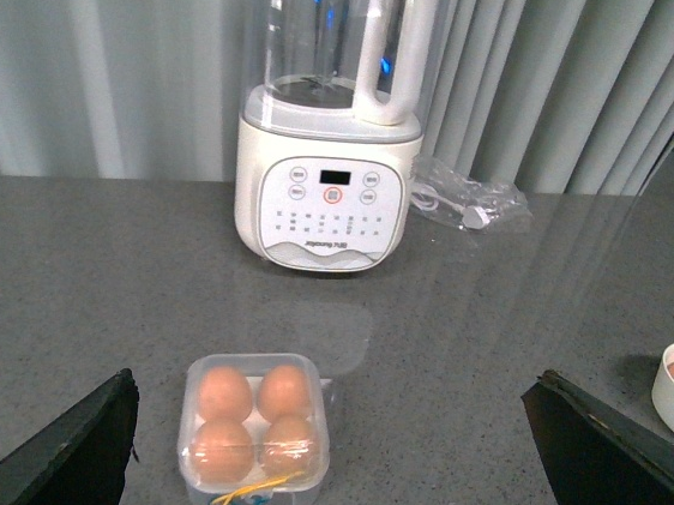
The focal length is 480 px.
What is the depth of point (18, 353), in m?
0.438
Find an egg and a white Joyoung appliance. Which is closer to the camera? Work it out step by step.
Egg: at (224, 396), depth ≈ 34.8 cm
White Joyoung appliance: at (331, 132), depth ≈ 48.6 cm
Depths: 34.8 < 48.6
Answer: egg
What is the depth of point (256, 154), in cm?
50.2
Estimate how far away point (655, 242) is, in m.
0.736
